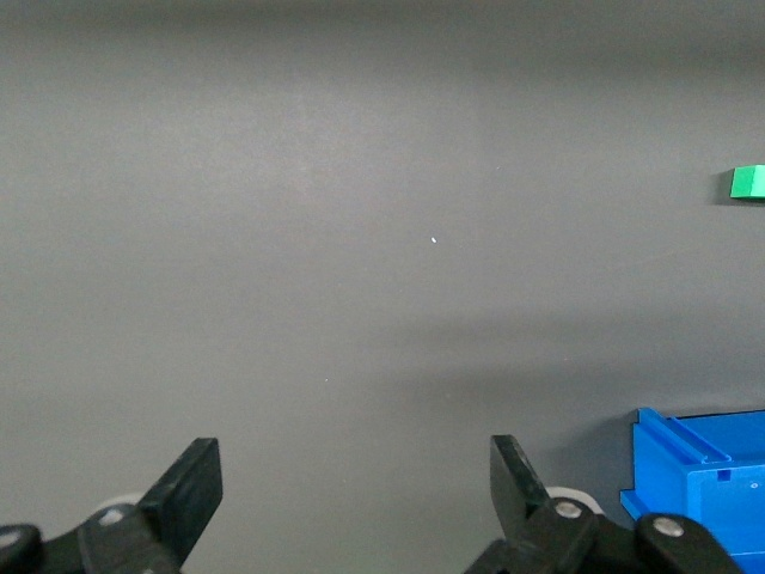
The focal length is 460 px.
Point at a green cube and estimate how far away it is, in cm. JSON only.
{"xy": [747, 185], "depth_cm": 53.2}
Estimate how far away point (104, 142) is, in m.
0.56
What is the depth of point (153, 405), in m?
0.61
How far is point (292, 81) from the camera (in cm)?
54.2
